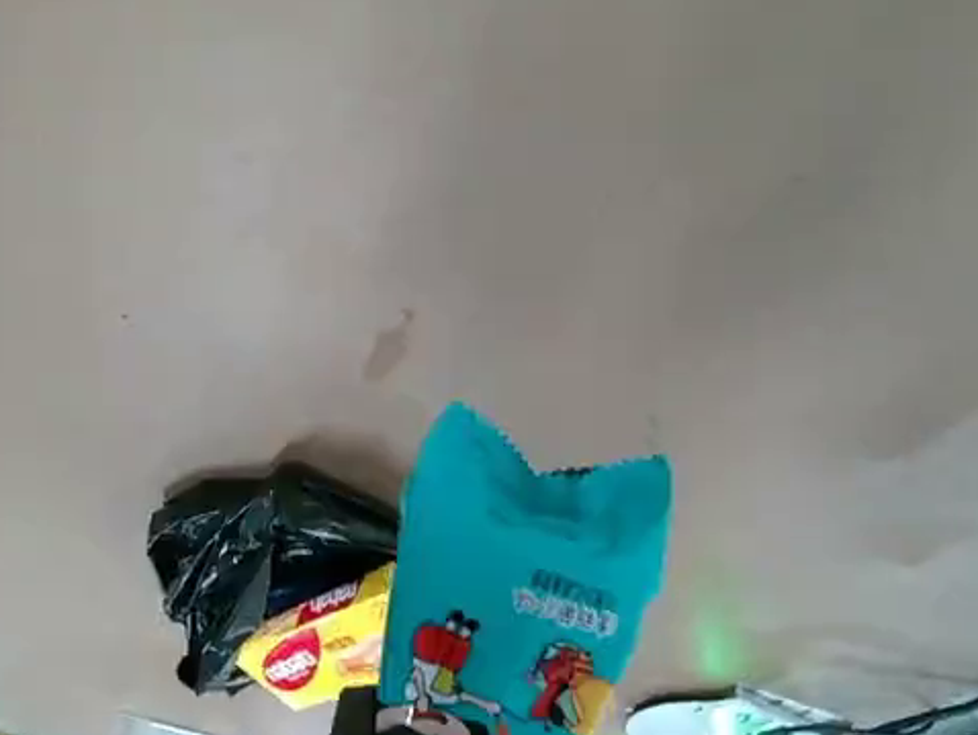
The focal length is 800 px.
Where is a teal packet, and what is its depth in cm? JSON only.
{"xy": [526, 580], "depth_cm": 13.6}
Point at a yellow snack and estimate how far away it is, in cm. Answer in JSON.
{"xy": [318, 647], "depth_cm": 72.3}
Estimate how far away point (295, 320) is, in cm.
55.6
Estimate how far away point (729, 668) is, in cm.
83.6
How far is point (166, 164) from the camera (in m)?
0.480
